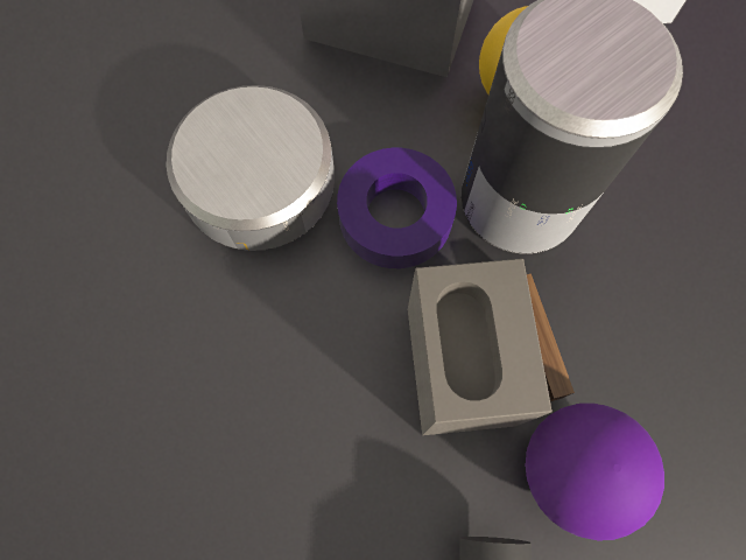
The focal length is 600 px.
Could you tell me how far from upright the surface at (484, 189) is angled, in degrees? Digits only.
0
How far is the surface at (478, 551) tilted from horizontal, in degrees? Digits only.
38
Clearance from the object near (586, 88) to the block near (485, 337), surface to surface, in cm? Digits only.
2.8
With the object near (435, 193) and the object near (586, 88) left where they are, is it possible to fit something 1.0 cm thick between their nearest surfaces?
no
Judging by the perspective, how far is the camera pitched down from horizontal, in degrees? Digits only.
71
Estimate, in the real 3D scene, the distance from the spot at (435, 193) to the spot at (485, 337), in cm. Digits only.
9.1
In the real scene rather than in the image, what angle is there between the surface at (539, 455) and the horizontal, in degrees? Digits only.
69
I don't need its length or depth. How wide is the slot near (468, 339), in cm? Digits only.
2.3
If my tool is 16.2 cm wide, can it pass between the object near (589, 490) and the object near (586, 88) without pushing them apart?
no
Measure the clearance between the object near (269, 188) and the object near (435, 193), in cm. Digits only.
0.5
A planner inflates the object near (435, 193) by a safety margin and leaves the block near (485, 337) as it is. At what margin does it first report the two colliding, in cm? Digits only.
2.3
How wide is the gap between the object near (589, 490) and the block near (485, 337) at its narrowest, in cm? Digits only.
0.5
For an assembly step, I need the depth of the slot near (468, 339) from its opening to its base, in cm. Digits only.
1.6
